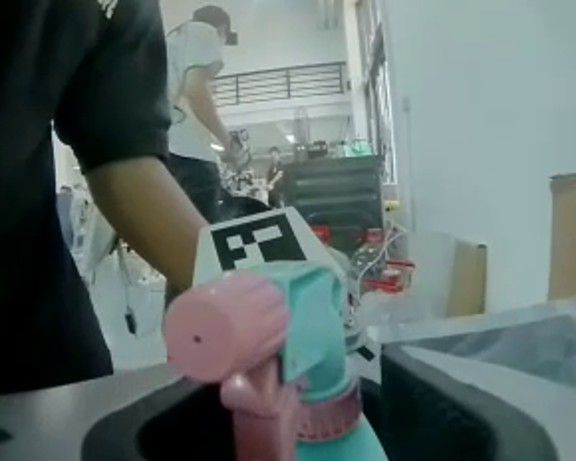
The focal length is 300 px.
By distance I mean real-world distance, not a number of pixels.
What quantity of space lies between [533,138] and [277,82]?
17.036 ft

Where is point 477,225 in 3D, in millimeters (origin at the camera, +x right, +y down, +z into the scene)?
(719, -6, 1002)

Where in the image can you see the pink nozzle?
[223,322]

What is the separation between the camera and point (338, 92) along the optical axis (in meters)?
4.935

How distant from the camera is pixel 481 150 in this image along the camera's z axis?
2.936ft

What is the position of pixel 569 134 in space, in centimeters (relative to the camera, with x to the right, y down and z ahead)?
(59.8, -19.3, 45.4)

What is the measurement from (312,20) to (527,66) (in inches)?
223.59

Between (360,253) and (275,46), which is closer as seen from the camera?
(360,253)

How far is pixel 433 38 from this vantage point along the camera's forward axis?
3.726 ft

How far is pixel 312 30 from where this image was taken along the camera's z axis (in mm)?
4915

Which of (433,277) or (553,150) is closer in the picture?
(553,150)

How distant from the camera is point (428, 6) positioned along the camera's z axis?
110.7 centimetres

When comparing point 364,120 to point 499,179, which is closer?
point 499,179

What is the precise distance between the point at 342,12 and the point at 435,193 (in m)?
5.107

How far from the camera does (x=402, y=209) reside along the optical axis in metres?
2.260

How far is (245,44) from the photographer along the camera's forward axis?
5.135 m

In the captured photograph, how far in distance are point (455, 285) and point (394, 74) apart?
1734mm

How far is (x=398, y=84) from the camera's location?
6.470 feet
